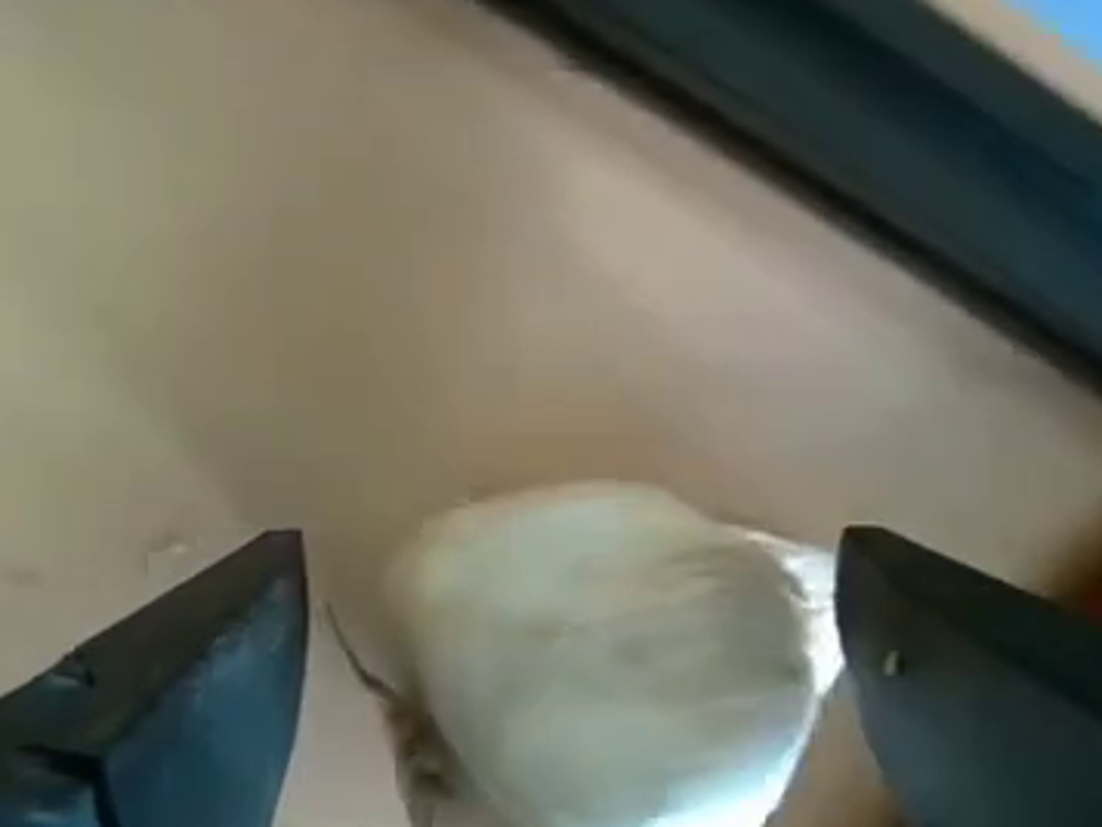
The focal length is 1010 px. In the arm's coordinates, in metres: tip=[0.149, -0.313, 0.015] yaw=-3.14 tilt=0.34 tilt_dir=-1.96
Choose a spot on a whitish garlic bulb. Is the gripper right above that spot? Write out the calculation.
Whitish garlic bulb: at (609, 627)
Spot straight below the gripper: (564, 583)
Gap right in the image ≈ 0.002 m
Gap up in the image ≈ -0.002 m
Image right, in the arm's axes = (cos(yaw), sin(yaw)) = (cos(-3.14), sin(-3.14)) = (-1.000, -0.002)
Image up, in the arm's axes = (-sin(yaw), cos(yaw)) = (0.002, -1.000)
Move = gap right × image right + gap up × image up = 0.002 × (-1.000, -0.002) + (-0.002) × (0.002, -1.000) = (-0.002, 0.002) m
Target = tip + move = (0.149, -0.313) + (-0.002, 0.002) = (0.147, -0.311) m
Length of the move = √((-0.002)² + 0.002²) = 0.003 m
Lined up (within 0.02 m)? 0.003 < 0.02, so yes
